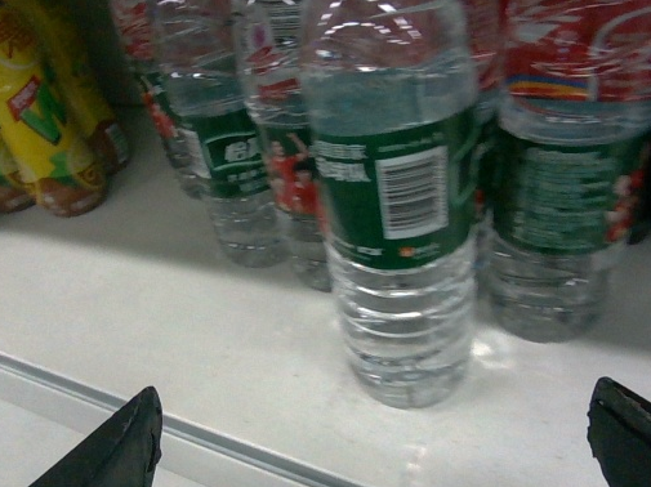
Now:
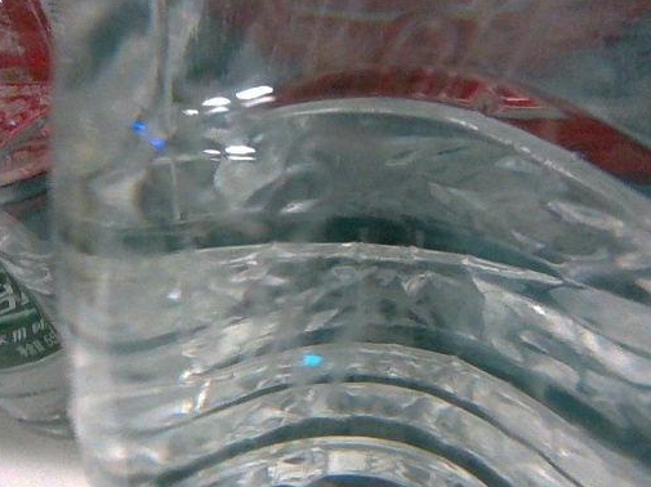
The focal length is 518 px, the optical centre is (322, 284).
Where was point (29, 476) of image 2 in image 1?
[230, 289]
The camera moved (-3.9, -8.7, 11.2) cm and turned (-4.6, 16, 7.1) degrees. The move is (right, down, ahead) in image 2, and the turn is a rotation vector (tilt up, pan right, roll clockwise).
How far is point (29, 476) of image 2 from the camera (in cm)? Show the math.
In image 1: (230, 289)
Lens distortion: small
Without the rotation = (230, 289) rotated by (4.6, -16, -7.1) degrees = (67, 268)
Shift in y = 268 − 476 = -208 px
Pixels from centre = 268 − 284 = -16 px
Depth = (focal length × move down − pixels from centre × move ahead) / shift = (518 × (-8.7) − (-16) × 11.2) / (-208) = (-4506.6 − (-179.2)) / (-208) = -4327.4 / (-208) = 20.8 cm
